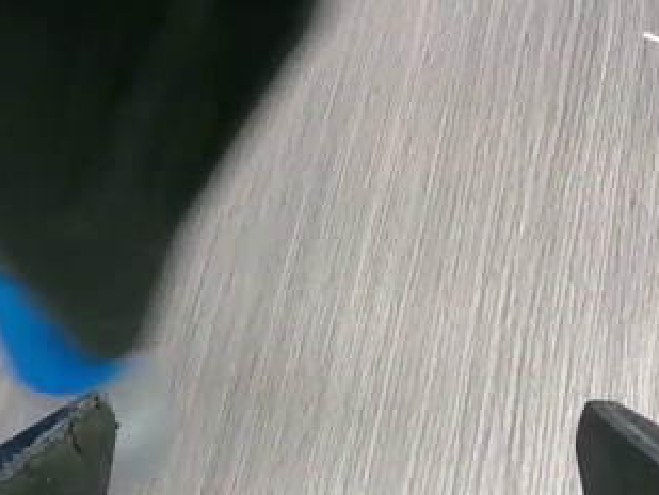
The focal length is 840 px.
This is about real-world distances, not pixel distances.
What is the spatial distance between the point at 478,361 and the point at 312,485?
79mm

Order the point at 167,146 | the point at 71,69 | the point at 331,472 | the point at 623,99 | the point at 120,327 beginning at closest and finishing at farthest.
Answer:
the point at 71,69 → the point at 167,146 → the point at 120,327 → the point at 331,472 → the point at 623,99

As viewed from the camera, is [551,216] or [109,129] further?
[551,216]

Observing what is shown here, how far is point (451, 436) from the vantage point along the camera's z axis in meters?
0.31

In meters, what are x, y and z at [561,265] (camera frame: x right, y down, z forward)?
(0.094, 0.007, 0.334)

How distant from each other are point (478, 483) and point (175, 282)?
0.15 m

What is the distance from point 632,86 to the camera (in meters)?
0.37

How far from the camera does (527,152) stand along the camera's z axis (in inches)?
14.09

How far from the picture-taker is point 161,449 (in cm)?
31.9

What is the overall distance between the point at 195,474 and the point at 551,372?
14.1 cm

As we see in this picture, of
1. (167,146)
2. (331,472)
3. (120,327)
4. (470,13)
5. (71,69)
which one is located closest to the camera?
(71,69)

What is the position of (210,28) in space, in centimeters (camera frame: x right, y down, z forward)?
(-1.7, -3.1, 12.4)

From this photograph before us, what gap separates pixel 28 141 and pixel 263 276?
9.09 inches

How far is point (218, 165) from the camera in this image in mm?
143

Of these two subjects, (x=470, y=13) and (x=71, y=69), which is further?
(x=470, y=13)

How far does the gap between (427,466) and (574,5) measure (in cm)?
22.3

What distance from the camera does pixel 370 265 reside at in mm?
343

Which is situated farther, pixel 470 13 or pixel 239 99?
pixel 470 13

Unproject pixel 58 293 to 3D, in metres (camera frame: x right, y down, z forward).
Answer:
(-0.044, 0.008, 0.139)

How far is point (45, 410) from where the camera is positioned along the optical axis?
0.33 m

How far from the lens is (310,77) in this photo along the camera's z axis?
386 millimetres

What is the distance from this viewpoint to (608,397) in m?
0.31
